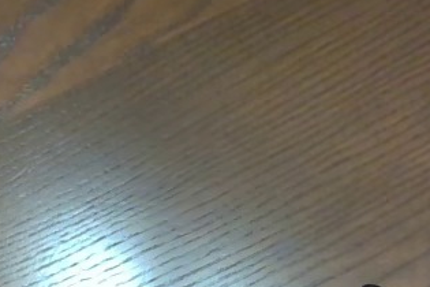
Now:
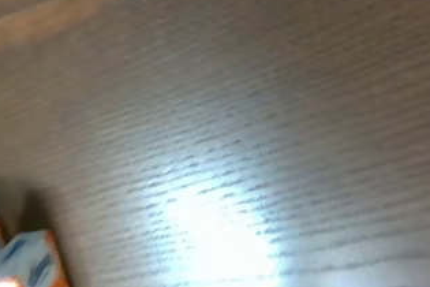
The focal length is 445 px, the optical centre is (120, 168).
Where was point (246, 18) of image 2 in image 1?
[63, 155]
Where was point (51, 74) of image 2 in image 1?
out of view
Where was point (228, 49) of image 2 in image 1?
[52, 183]
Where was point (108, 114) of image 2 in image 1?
out of view
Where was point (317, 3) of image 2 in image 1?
[121, 139]
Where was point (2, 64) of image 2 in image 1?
out of view
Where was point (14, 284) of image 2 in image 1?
out of view
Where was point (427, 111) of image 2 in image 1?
[227, 220]
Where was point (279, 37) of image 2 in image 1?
[94, 170]
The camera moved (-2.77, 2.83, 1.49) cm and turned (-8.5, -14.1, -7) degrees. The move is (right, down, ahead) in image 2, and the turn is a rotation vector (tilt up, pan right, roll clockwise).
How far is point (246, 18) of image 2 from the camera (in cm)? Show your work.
Same point in image 1: (63, 155)
Lens distortion: small
Corrected for the turn = (63, 155) rotated by (8.5, 14.1, 7) degrees = (179, 88)
Disparity in y = 88 − 18 = 70 px
Pixels from centre = 88 − 168 = -80 px
Depth = (focal length × move down − pixels from centre × move ahead) / disparity = (445 × 2.83 − (-80) × 1.49) / 70 = (1259.35 − (-119.2)) / 70 = 1378.55 / 70 = 19.7 cm
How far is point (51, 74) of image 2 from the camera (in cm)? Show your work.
Same point in image 1: out of view, so can't triangulate
Depth ≈ 23.3 cm
